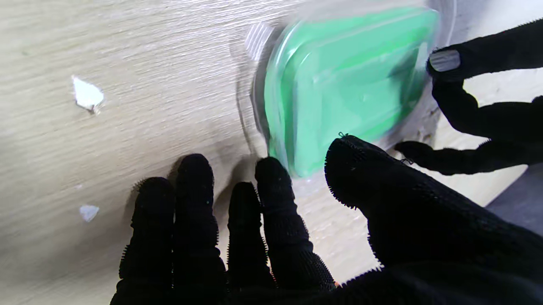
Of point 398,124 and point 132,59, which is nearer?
point 132,59

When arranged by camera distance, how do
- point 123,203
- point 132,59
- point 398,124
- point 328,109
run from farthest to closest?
point 398,124
point 328,109
point 123,203
point 132,59

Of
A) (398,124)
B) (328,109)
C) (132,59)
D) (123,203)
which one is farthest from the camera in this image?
(398,124)

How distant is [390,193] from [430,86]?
19.4cm

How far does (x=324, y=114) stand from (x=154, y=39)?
0.103 metres

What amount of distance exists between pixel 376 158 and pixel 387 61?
114mm

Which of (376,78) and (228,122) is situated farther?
(376,78)

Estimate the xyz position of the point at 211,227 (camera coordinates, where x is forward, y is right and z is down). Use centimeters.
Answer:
(10.4, -2.4, 3.3)

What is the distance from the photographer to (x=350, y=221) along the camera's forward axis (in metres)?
0.256

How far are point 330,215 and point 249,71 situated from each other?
0.168 meters

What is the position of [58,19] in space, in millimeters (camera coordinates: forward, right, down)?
(76, -69, -45)

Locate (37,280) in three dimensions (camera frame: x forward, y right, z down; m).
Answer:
(0.115, -0.115, 0.064)

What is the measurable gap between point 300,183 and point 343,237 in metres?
0.130

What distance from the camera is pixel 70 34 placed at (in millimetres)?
79

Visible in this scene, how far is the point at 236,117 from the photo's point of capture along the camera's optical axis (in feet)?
0.416

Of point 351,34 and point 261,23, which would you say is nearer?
point 261,23

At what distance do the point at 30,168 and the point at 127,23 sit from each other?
7.0cm

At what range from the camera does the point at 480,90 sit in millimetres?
262

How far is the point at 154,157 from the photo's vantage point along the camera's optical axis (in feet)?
0.377

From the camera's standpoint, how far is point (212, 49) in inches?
4.12

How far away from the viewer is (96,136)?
9.8cm

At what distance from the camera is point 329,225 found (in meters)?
0.238

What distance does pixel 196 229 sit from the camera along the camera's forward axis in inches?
3.94
